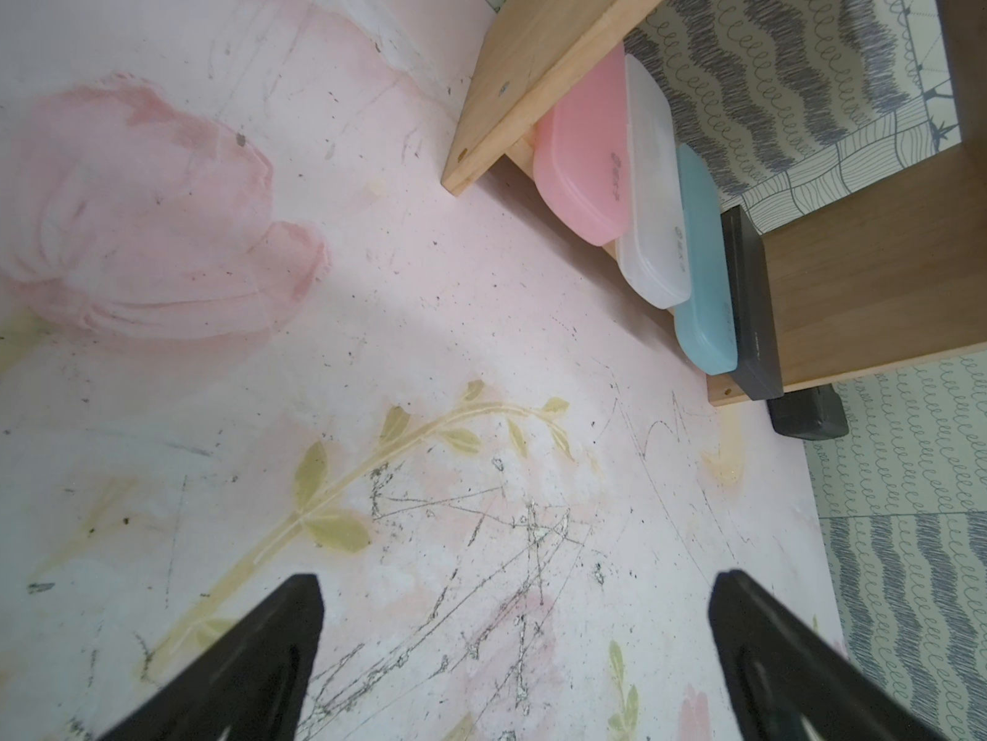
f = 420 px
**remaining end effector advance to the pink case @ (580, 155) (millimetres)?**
around 212 mm

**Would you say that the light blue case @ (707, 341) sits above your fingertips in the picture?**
yes

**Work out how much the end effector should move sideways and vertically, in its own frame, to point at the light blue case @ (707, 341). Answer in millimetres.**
145 mm to the right / 43 mm down

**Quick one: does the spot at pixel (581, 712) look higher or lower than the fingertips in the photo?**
lower

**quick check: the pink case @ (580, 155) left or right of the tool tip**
right

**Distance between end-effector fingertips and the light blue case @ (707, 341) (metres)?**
around 0.273 m

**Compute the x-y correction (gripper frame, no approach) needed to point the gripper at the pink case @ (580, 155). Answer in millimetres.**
38 mm to the right / 78 mm up

